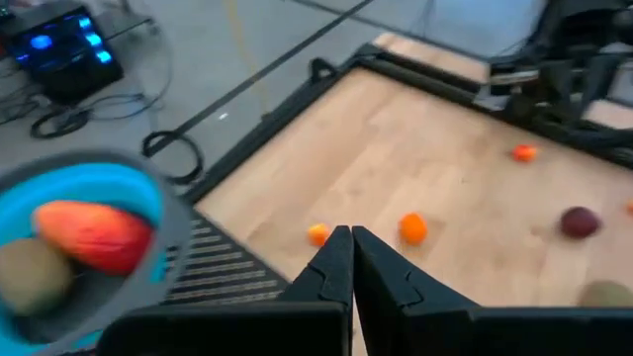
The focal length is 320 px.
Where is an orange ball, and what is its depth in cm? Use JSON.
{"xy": [413, 230], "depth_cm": 46.3}
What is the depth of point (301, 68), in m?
2.306
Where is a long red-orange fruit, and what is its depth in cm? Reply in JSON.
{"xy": [97, 232], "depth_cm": 28.1}
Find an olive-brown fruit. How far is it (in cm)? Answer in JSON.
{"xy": [36, 272], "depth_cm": 26.8}
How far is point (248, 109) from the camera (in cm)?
202.9
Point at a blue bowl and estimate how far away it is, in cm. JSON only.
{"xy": [95, 176], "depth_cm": 32.2}
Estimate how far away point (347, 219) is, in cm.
51.5
